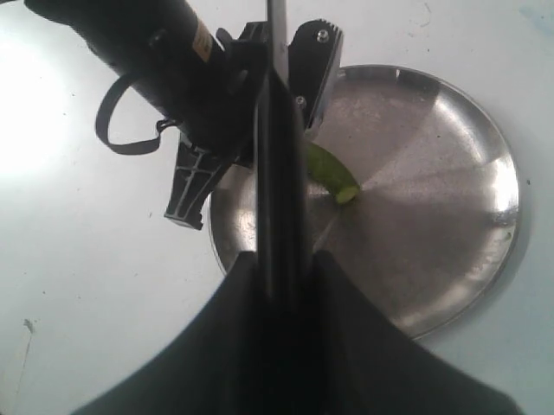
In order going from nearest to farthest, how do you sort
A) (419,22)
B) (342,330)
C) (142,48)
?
(342,330) → (142,48) → (419,22)

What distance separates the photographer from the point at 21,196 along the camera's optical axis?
51.7 centimetres

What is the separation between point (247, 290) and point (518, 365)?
0.290 meters

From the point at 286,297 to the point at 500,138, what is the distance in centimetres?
36.0

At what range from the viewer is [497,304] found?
13.08 inches

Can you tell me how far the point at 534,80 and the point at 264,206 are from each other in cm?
42.1

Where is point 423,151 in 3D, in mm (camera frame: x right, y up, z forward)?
(141, 34, 408)

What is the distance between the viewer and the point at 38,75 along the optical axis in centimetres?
63.3

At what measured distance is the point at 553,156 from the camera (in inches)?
15.03

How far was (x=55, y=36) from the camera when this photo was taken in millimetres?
674

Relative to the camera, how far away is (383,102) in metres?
0.442

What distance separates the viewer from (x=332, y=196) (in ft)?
1.311

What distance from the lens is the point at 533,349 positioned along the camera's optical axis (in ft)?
1.023

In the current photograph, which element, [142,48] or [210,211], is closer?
[142,48]

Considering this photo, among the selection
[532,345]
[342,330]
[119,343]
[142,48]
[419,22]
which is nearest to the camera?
[342,330]

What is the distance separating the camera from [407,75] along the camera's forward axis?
440 mm

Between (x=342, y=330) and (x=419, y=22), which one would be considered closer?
(x=342, y=330)

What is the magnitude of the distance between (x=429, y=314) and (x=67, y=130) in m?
0.479

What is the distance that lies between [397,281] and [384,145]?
0.451 ft

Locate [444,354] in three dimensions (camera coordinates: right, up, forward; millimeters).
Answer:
(127, -126, 323)

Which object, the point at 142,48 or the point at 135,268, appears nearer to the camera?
the point at 142,48

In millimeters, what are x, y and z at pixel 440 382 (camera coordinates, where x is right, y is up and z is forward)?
(25, -30, 66)

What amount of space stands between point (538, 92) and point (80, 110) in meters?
0.536
